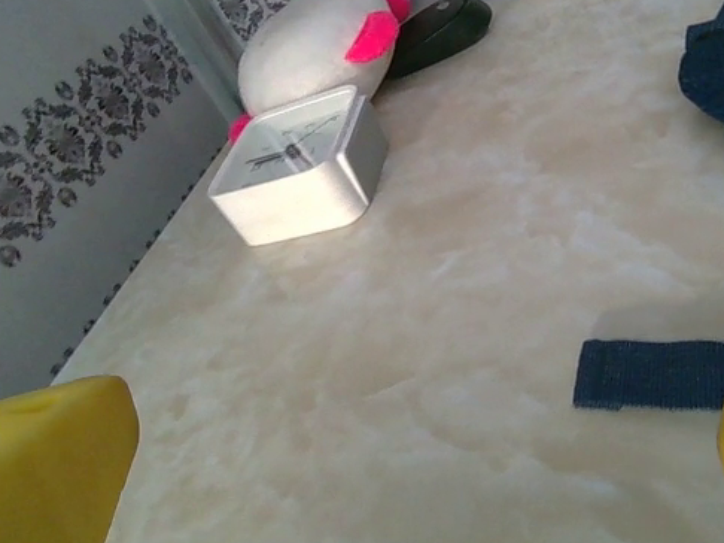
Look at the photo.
* **sideways offset of the loose dark-blue strap at (699, 372) from fingertips:** Right by 3.2 inches
